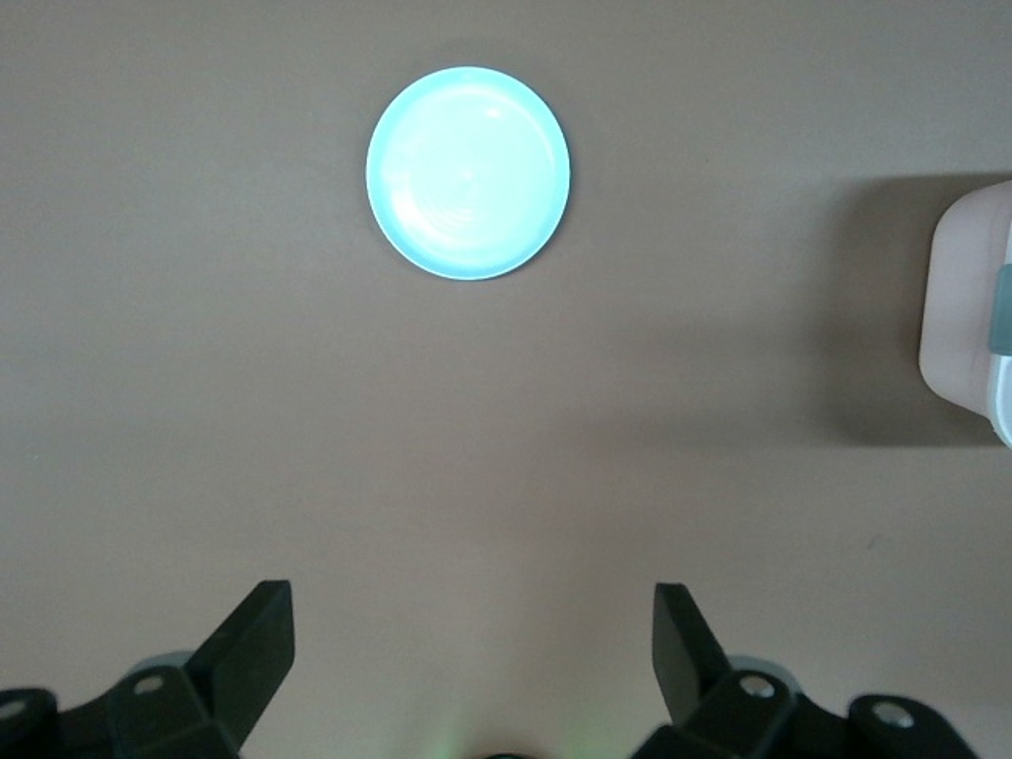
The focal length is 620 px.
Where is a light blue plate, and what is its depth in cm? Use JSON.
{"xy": [468, 157], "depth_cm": 56.2}
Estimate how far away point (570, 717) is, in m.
0.680
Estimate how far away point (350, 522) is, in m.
0.643
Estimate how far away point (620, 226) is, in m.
0.575
